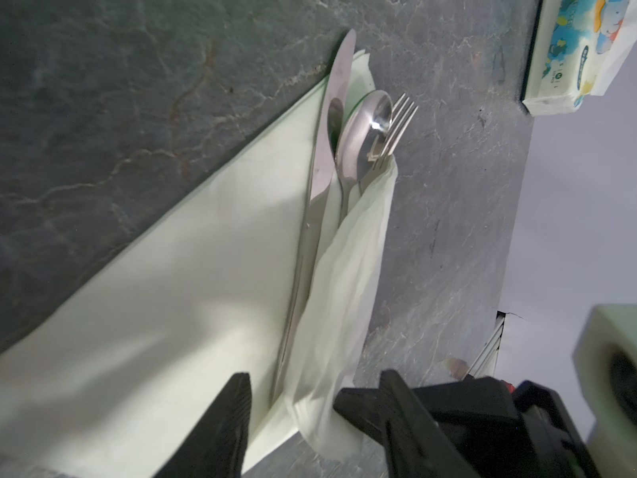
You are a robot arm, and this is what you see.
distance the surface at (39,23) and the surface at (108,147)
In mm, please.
around 29 millimetres
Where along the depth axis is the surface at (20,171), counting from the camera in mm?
around 66 millimetres
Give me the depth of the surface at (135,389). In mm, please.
around 94 millimetres
